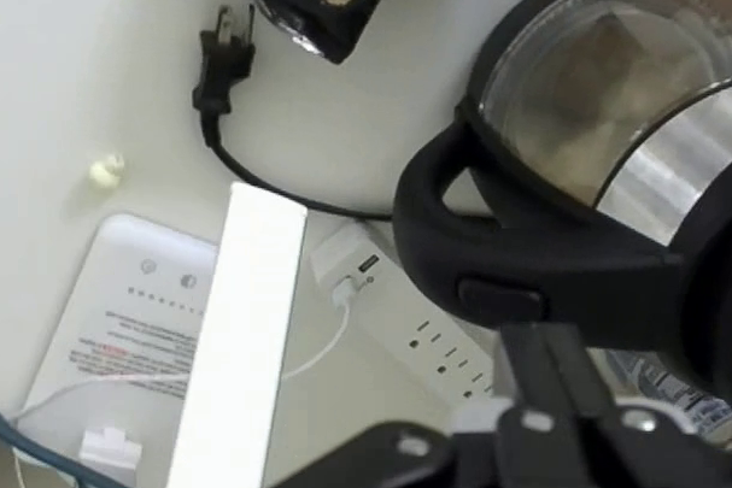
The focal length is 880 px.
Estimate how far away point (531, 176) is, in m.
0.375
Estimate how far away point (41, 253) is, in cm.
49.5
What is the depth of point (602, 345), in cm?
32.8
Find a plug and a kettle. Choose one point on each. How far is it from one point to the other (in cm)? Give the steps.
Plug: at (228, 39), depth ≈ 43.5 cm
Kettle: at (716, 228), depth ≈ 30.6 cm
Gap in the image plane ≈ 21.5 cm
Depth gap = 43.5 - 30.6 = 12.9 cm
Total distance = sqrt(gap in the image plane^2 + depth gap^2) = sqrt(21.5^2 + 12.9^2) = 25.1 cm
